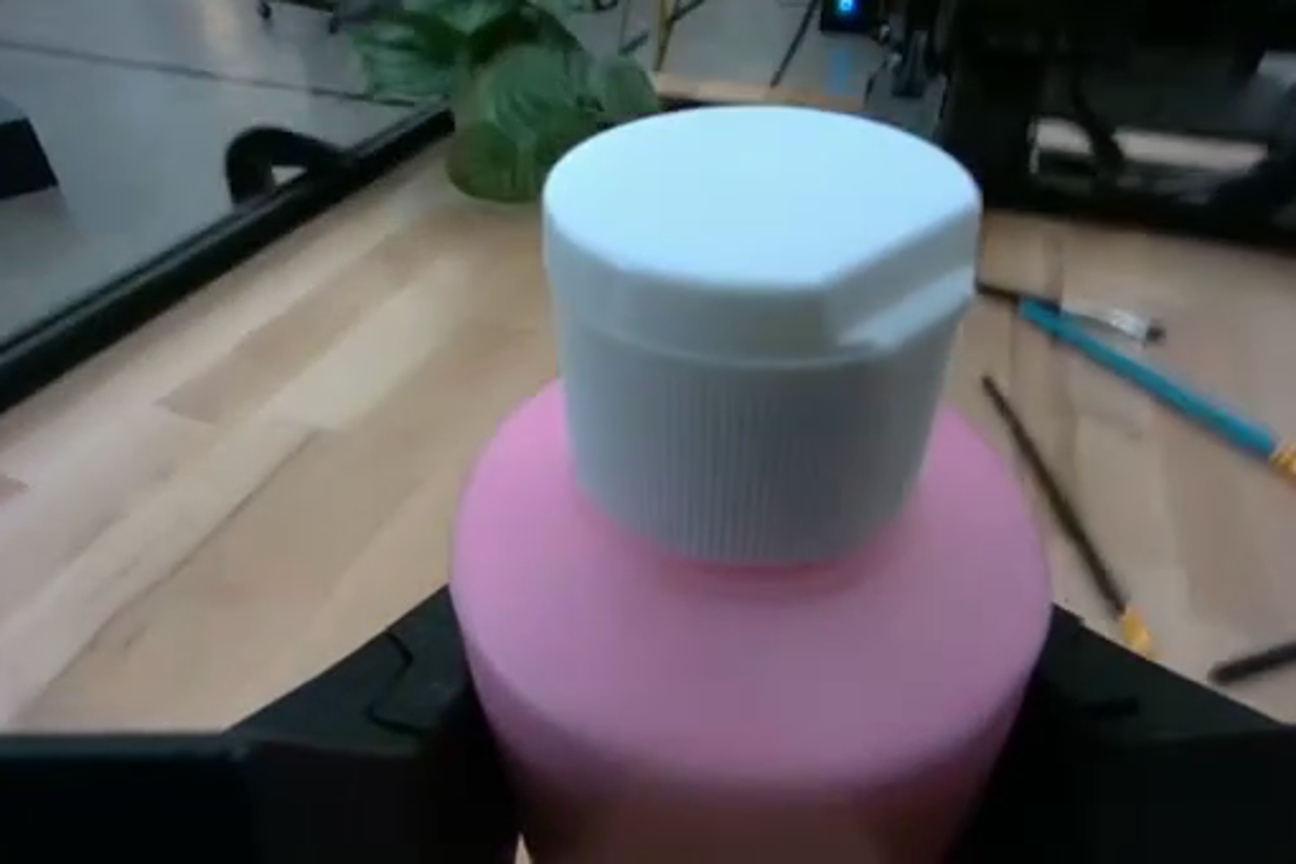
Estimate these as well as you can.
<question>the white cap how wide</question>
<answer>roughly 0.025 metres</answer>
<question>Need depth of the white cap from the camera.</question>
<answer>roughly 0.045 metres</answer>
